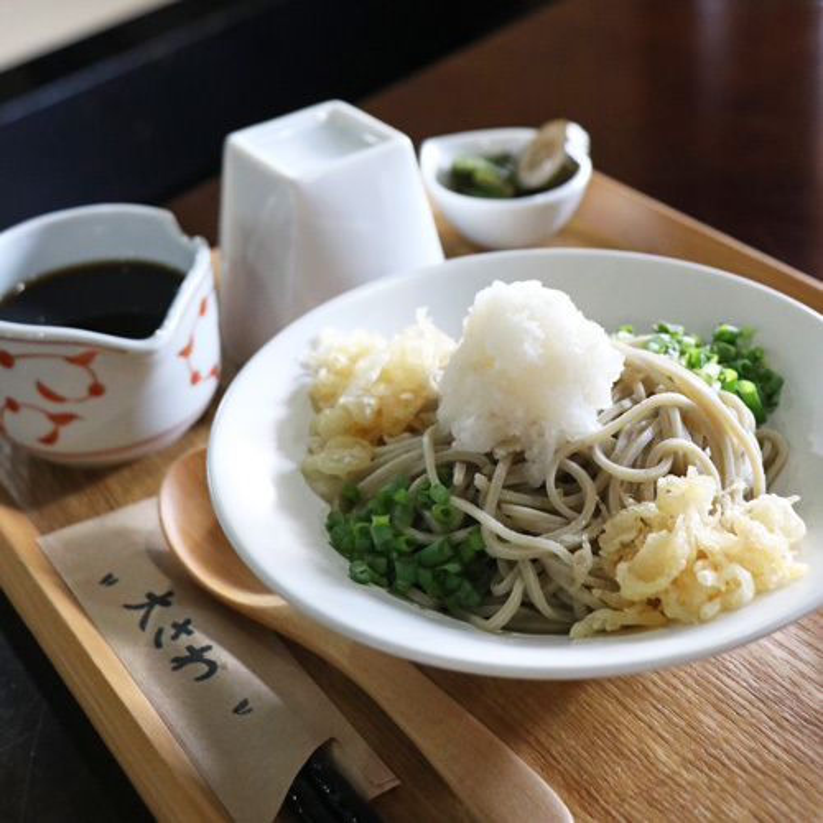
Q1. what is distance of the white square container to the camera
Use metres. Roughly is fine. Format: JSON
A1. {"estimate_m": 0.64}

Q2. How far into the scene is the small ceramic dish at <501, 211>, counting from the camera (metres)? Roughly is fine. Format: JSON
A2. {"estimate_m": 0.69}

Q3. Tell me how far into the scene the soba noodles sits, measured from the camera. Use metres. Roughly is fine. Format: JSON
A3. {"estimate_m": 0.55}

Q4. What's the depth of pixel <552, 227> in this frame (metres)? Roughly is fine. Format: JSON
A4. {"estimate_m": 0.70}

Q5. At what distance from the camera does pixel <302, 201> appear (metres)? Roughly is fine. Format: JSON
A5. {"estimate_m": 0.63}

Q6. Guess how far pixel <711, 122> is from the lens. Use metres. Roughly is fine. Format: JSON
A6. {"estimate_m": 0.84}

